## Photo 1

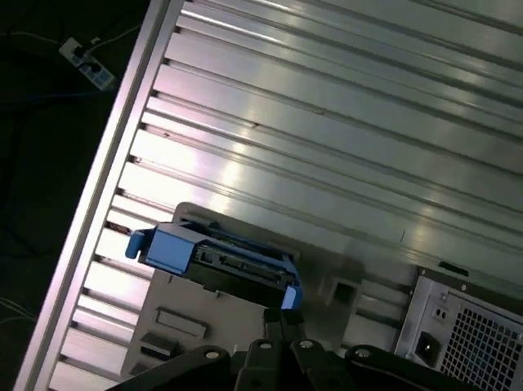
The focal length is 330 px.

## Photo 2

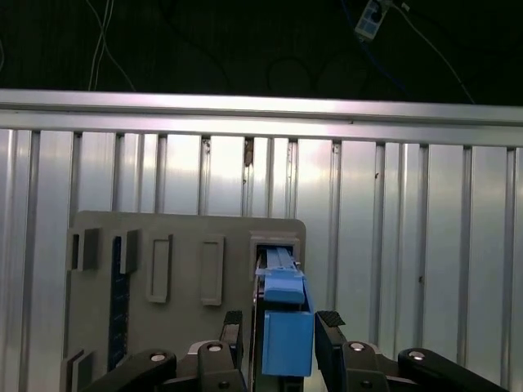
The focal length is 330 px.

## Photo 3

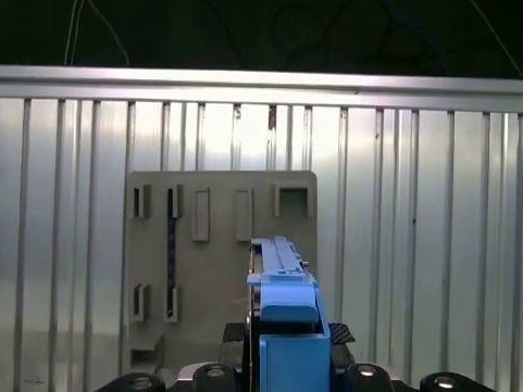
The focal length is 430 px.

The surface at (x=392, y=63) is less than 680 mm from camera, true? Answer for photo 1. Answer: Yes
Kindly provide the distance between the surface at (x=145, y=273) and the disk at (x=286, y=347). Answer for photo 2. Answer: ~190 mm
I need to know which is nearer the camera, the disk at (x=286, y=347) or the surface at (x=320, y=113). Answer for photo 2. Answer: The disk at (x=286, y=347)
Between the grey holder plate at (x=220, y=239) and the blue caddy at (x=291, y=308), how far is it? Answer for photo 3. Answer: ~352 mm
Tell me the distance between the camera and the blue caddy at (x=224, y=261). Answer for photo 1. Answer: ~208 mm
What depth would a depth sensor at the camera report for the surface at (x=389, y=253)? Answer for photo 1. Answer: ~359 mm
